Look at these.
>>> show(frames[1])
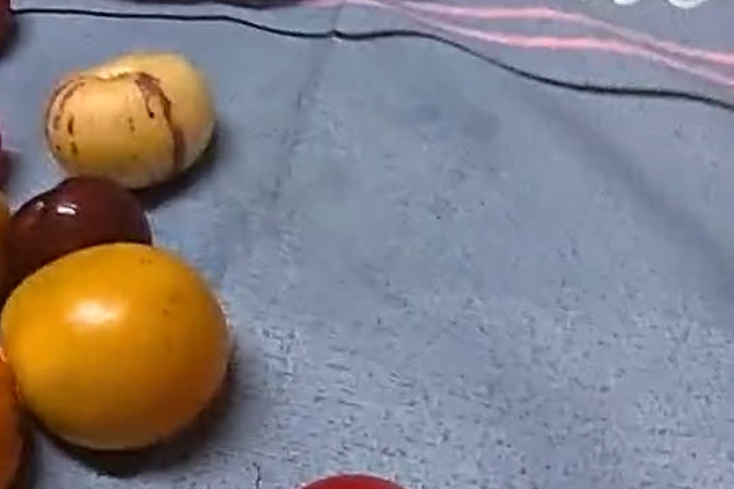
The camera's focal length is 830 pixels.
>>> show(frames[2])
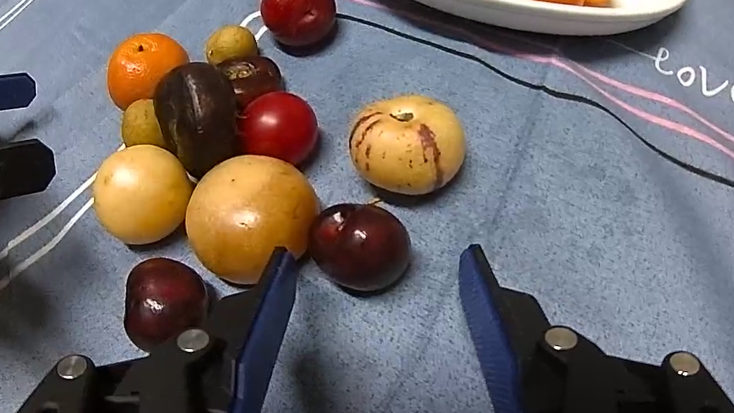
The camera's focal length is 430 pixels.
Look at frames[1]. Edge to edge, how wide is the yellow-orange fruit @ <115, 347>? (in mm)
38 millimeters.
